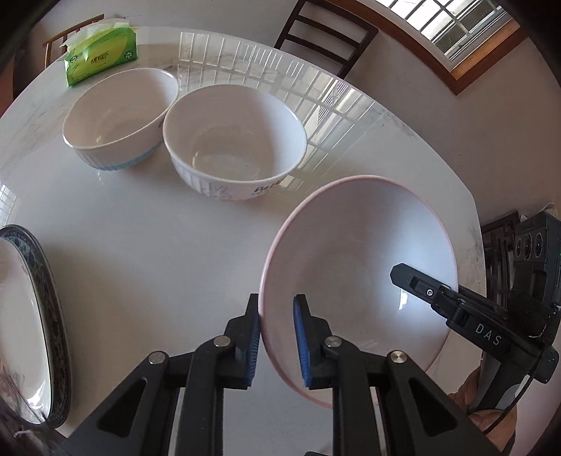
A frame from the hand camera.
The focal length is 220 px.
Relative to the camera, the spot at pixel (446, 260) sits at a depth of 12.9 cm.
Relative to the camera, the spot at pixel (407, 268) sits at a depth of 15.3 cm.
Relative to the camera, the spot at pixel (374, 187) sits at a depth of 14.0 cm.
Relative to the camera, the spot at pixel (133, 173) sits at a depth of 16.1 cm.
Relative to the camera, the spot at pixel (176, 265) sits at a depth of 15.6 cm.
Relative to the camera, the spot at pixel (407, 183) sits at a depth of 30.2 cm.
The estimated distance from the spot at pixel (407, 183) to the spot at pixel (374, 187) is 22.6 cm.
